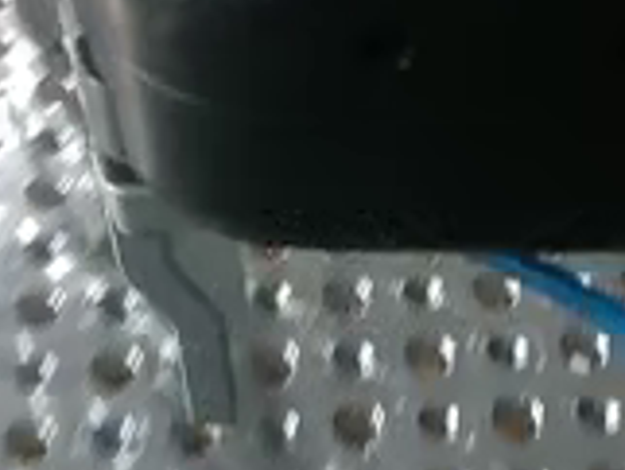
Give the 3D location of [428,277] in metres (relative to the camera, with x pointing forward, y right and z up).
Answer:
(0.224, 0.022, -0.008)

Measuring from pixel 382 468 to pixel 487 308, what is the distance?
0.128 ft

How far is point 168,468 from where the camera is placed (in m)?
0.20

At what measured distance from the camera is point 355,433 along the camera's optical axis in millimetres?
204

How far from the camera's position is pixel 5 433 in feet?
0.67

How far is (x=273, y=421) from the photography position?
0.21 m

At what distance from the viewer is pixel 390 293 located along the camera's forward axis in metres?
0.22

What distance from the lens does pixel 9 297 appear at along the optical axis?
0.732ft

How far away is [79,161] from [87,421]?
0.06 metres

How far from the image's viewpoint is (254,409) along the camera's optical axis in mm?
207

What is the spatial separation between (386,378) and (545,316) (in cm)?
3.3

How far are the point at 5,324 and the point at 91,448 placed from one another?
3.2 centimetres

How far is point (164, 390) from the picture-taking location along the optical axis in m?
0.21

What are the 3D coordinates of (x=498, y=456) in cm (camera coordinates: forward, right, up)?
(20.1, 3.2, -3.8)

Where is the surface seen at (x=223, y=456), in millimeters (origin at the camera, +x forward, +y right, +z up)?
(202, -15, -38)

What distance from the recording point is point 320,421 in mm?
206
